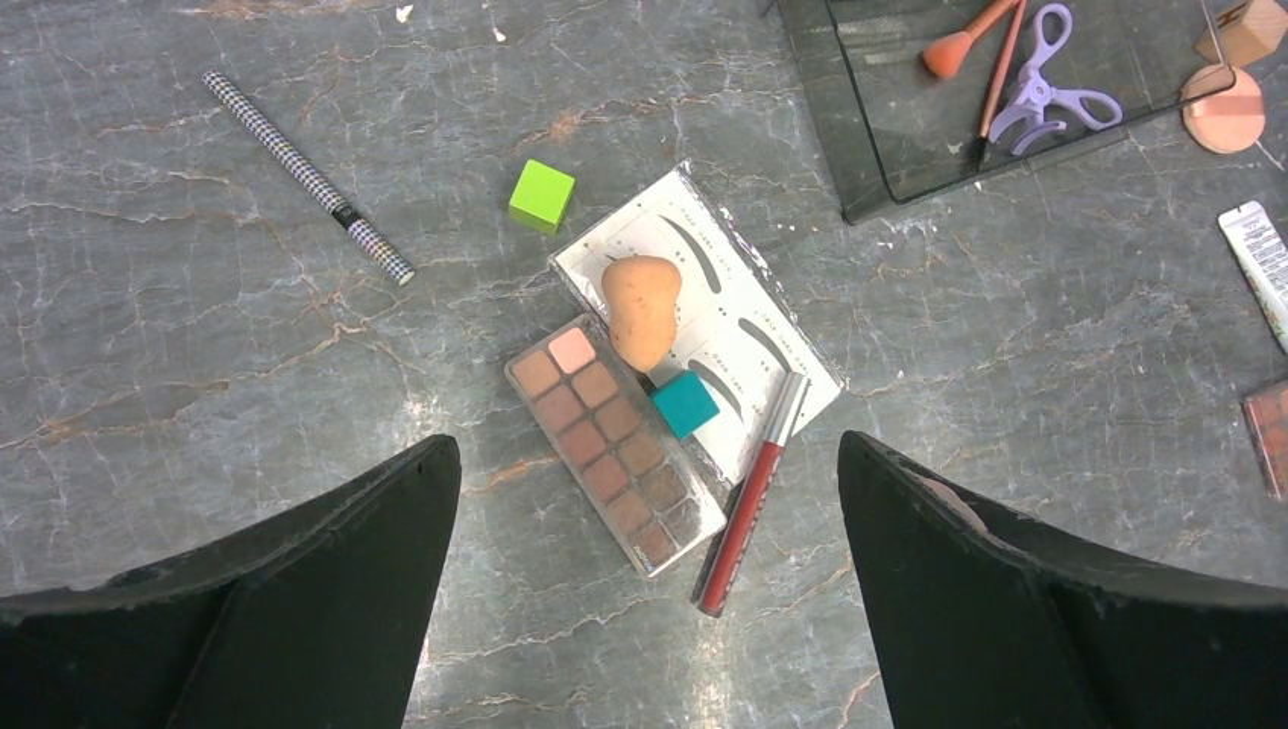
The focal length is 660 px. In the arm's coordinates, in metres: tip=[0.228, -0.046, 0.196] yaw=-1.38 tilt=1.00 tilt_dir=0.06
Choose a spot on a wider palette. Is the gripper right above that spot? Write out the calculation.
Wider palette: at (570, 375)
Going straight down, the gripper lands at: (578, 441)
Error right in the picture: about -0.004 m
Error up in the picture: about 0.032 m
Picture right, in the arm's axes = (cos(yaw), sin(yaw)) = (cos(-1.38), sin(-1.38)) = (0.190, -0.982)
Picture up, in the arm's axes = (-sin(yaw), cos(yaw)) = (0.982, 0.190)
Move = error right * picture right + error up * picture up = -0.004 * (0.190, -0.982) + 0.032 * (0.982, 0.190) = (0.031, 0.010) m
Goal = tip + move = (0.228, -0.046) + (0.031, 0.010) = (0.259, -0.036) m
Length of the move = sqrt(0.031^2 + 0.010^2) = 0.033 m
Lined up (within 0.02 m)? 0.033 >= 0.02, so no
